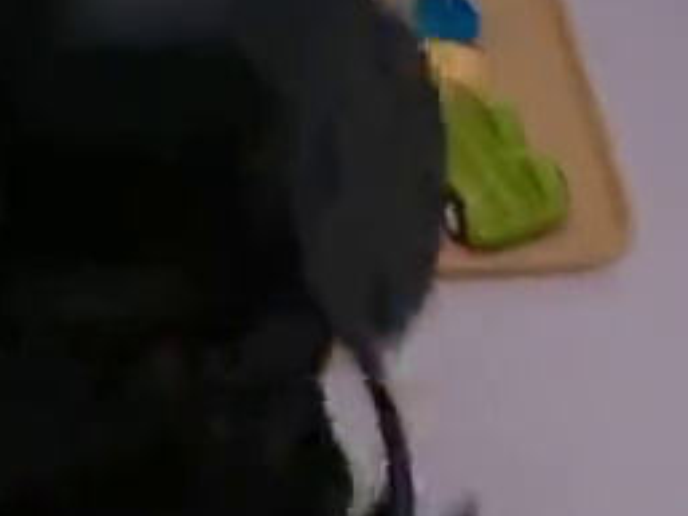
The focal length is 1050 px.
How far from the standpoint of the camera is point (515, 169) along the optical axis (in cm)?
56.0

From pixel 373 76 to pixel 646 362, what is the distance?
377mm

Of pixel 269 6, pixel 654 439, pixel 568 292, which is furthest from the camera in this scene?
pixel 568 292

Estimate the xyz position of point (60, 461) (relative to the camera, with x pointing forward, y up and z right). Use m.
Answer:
(0.212, -0.042, -0.059)

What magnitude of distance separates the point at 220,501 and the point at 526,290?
34.8 centimetres

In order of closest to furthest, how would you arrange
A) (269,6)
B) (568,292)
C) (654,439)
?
(269,6) < (654,439) < (568,292)

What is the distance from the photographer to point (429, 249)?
0.613 ft

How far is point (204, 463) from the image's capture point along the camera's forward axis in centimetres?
21.3

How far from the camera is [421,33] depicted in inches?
25.34

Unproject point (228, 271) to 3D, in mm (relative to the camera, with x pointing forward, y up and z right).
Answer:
(152, -2, -17)

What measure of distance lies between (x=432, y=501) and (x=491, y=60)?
0.998 feet

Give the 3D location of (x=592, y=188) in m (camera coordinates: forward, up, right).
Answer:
(0.582, 0.037, 0.134)

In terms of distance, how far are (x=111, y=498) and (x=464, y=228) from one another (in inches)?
13.72

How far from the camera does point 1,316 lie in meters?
0.186

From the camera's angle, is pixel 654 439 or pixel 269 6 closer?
pixel 269 6

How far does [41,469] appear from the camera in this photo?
0.699 feet

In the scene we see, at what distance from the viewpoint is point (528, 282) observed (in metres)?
0.543

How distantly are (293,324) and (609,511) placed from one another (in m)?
0.340

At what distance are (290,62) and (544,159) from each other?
17.02 inches

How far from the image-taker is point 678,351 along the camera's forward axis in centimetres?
51.4

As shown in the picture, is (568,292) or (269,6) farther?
(568,292)

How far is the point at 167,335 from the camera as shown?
0.543ft
